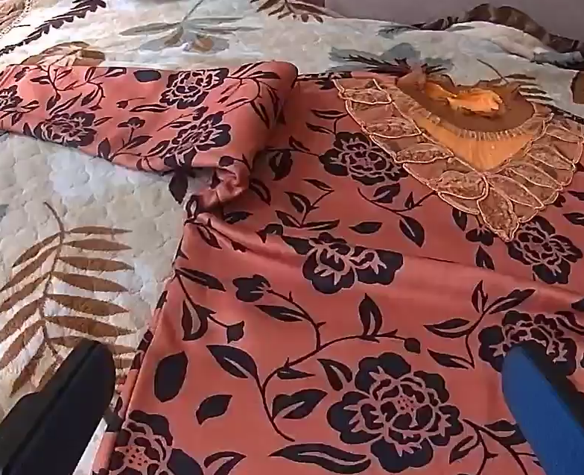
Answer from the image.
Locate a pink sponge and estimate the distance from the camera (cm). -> I can't see the pink sponge here.
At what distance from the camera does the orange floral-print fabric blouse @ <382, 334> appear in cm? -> About 27.1cm.
